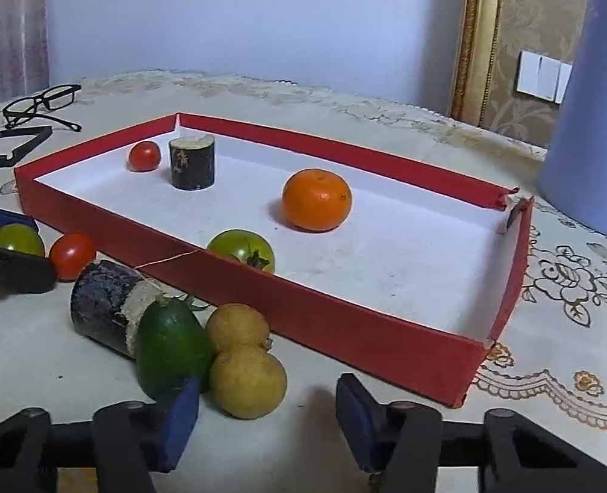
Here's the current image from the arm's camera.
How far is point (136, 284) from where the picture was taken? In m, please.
It's 0.172 m away.

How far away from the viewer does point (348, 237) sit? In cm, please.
Close to 28.8 cm.

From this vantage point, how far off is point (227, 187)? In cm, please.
The depth is 34.1 cm.

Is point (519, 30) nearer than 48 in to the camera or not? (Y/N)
Y

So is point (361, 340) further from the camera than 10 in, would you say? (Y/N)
N

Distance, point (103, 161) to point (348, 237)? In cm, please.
Estimated: 21.4 cm.

